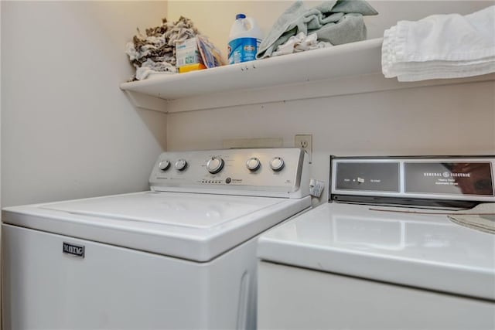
Query: Tell me the distance between the crumpled white fabric at (300, 44) and the laundry on shelf at (165, 47). (in metres)
Result: 0.70
Query: How far is the white plastic control panel at (233, 172) away from the white shelf board at (267, 73)? (in metres)
Result: 0.45
Query: How far from the camera would you say the laundry on shelf at (165, 47) is? (in metres)
Result: 1.72
Query: camera to the white shelf board at (267, 73) distance pls
(in metres)
Result: 1.50
